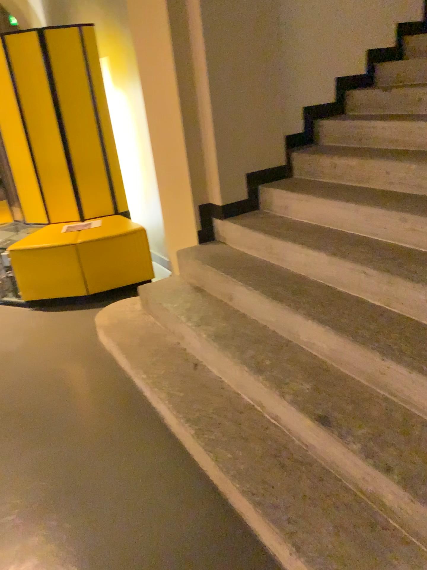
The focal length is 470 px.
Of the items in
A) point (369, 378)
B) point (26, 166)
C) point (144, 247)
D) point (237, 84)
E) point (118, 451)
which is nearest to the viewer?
point (369, 378)

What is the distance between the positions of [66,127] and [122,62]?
2.21ft

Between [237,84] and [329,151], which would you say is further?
[329,151]

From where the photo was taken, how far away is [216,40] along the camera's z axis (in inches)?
107

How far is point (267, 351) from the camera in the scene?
2090 millimetres

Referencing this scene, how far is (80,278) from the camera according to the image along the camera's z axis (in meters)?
3.54

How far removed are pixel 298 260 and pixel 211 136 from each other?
984 mm

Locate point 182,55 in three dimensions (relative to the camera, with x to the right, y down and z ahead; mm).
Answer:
(-178, -1313, 2785)

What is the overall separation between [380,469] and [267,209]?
193 centimetres

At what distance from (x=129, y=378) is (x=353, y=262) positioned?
4.24 feet

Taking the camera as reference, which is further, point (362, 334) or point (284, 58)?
point (284, 58)

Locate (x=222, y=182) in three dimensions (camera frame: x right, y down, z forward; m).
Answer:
(0.06, -0.60, 2.97)

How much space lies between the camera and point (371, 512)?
4.74 ft

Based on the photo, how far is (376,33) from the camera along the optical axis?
346cm

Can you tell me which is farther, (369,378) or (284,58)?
(284,58)

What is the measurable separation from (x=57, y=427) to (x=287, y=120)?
238cm

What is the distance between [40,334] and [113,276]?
691mm

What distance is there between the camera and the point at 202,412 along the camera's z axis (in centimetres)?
200

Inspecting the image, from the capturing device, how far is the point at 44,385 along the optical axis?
2582 millimetres

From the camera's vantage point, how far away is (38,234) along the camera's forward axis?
3738 millimetres

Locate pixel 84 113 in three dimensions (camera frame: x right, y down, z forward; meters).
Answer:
(-1.00, -1.29, 3.71)

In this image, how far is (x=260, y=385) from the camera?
6.24 ft

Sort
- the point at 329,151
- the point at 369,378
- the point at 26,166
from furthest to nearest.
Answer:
the point at 26,166 → the point at 329,151 → the point at 369,378
